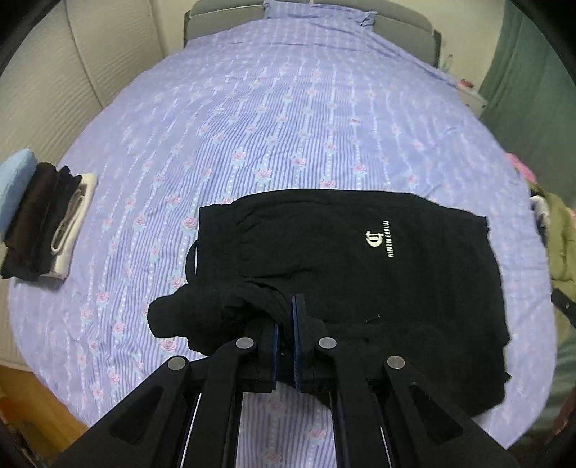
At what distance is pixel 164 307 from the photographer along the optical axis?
0.129m

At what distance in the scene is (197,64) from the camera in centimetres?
61.8

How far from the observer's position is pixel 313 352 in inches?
2.84

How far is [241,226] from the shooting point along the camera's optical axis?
10.84 inches

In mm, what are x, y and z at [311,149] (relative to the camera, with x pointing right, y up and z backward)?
(46, 165, -355)

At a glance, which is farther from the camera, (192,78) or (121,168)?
(192,78)

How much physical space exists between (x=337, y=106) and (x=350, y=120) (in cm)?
5.9

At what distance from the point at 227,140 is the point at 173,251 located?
0.222 metres

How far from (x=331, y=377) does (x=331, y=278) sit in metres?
0.204

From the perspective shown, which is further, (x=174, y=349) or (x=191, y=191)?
(x=191, y=191)

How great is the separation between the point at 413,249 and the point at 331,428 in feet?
0.871

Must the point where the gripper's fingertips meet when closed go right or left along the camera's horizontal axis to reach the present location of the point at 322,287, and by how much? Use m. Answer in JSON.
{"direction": "right", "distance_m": 0.045}

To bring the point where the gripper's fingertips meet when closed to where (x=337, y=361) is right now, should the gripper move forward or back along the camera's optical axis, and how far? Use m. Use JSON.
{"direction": "back", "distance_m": 0.065}

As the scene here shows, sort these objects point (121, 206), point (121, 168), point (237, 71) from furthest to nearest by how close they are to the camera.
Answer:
point (237, 71)
point (121, 168)
point (121, 206)

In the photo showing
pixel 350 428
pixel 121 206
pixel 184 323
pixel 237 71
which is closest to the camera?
pixel 350 428

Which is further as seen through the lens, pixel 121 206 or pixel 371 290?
pixel 121 206

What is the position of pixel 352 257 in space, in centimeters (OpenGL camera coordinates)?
(8.6, -1.5, -27.6)

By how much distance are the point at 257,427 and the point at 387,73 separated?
106.0cm

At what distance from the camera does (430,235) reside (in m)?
0.289

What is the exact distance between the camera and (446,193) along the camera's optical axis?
33.1 centimetres

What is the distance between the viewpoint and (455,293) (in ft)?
0.837

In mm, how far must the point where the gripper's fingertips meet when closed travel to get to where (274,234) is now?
151

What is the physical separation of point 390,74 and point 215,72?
640 millimetres

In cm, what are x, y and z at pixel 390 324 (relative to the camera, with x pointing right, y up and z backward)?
(13.1, -9.8, -24.1)

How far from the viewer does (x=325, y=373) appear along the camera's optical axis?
65 mm

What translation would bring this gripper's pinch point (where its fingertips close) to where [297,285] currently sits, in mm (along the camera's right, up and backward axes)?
(15, -12, -126)

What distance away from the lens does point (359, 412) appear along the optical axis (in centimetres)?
4.4
